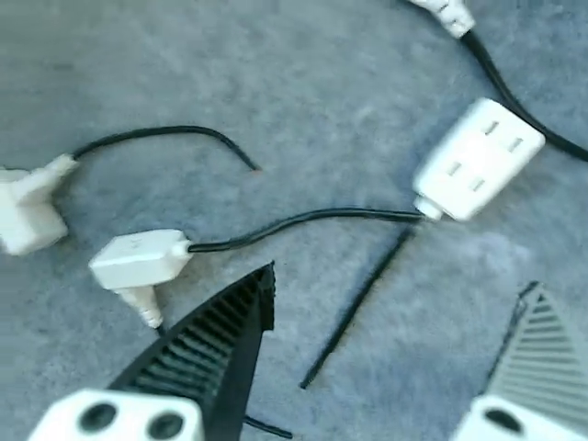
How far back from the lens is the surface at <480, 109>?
19.1 centimetres
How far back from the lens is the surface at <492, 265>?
21.4 centimetres
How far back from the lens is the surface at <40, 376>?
29.6 centimetres
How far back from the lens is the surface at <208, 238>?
24.7 centimetres
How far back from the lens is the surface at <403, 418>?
24.4 centimetres
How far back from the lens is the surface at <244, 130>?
22.8 centimetres
